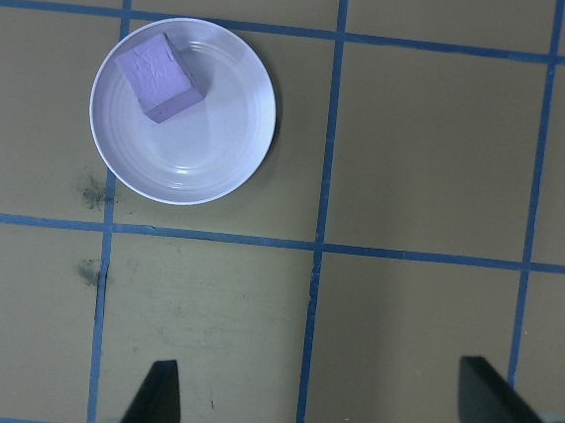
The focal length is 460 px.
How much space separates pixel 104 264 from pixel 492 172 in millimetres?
455

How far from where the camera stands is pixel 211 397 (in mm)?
535

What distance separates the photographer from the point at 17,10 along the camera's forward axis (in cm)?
50.4

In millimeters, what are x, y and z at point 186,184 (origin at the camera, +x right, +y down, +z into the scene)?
(-107, -30, 511)

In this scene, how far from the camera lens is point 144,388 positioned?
12.6 centimetres

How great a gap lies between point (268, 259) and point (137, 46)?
275mm

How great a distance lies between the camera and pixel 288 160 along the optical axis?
51.9 cm

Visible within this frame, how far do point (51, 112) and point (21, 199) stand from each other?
104mm

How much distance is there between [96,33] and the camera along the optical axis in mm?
507

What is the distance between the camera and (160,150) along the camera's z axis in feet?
1.681

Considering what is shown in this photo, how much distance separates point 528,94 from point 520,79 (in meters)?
0.019

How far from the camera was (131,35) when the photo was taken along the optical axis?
0.483 meters

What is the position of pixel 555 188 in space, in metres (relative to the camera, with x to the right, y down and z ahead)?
(0.314, -0.026, 0.525)

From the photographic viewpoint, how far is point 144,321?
528mm

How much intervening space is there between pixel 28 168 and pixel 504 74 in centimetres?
55.0

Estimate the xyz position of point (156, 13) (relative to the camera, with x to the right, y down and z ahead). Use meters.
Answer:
(-0.141, -0.222, 0.507)

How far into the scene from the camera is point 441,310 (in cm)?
53.2

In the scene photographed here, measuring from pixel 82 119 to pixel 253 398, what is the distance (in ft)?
1.226
